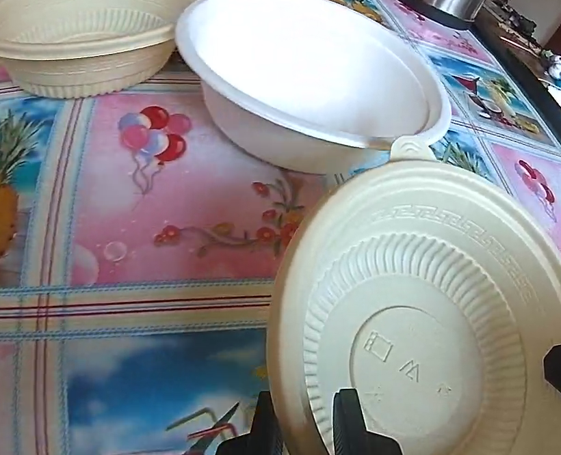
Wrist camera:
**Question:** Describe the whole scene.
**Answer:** Two cream bowls with ribbed sides and a smooth white bowl are on a colorful patterned covering. The pattern has pink and blue panels with balloons, pineapples and drinks, separated by striped bands. Dark gripper tips show at the bottom edge, close to the nearest cream bowl.

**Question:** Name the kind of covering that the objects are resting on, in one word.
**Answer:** Tablecloth

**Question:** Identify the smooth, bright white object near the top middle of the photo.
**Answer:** It is a white bowl with a wide rim.

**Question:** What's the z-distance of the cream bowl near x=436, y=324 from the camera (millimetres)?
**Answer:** approx. 173 mm

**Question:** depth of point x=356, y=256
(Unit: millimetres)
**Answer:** approx. 158 mm

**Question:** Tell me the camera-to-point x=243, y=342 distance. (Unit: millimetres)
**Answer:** approx. 158 mm

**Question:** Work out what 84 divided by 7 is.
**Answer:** 84 divided by 7 is 12.

